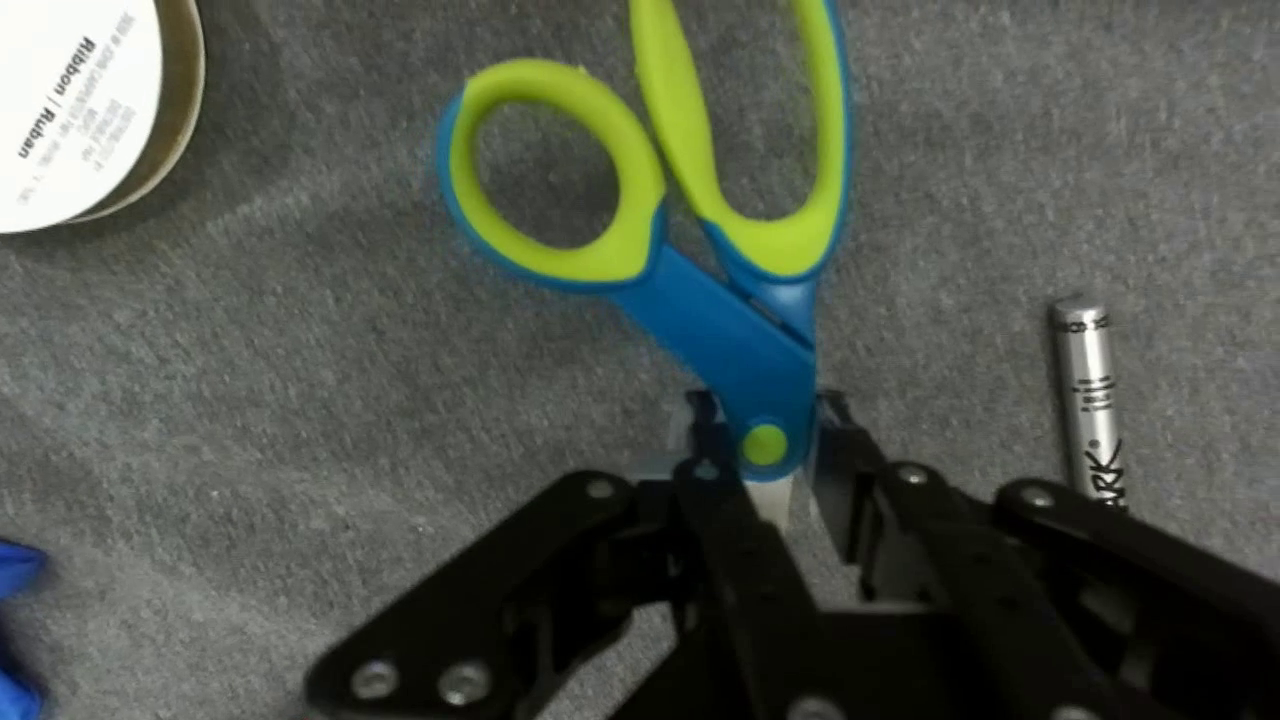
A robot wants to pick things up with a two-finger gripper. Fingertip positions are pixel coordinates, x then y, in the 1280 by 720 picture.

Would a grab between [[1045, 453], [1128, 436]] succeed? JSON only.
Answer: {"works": true}

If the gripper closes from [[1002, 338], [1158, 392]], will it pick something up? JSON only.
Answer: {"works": false, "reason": "slips"}

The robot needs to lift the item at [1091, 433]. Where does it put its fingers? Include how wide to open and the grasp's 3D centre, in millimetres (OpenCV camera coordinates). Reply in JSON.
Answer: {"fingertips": [[1074, 268], [1094, 516]], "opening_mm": 87, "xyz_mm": [145, 12, 239]}

